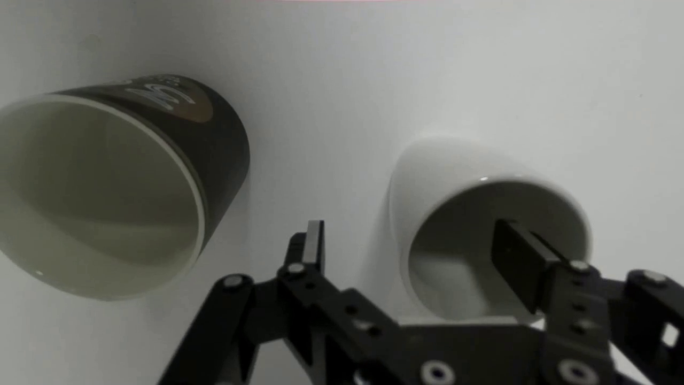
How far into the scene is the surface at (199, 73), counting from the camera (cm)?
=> About 21.0 centimeters from the camera.
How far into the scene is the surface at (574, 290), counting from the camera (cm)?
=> About 10.2 centimeters from the camera.
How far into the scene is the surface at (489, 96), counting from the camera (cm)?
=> About 21.5 centimeters from the camera.
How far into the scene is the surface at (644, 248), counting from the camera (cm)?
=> About 25.4 centimeters from the camera.
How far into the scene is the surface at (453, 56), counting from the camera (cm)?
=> About 20.7 centimeters from the camera.
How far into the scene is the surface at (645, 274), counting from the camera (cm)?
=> About 11.2 centimeters from the camera.
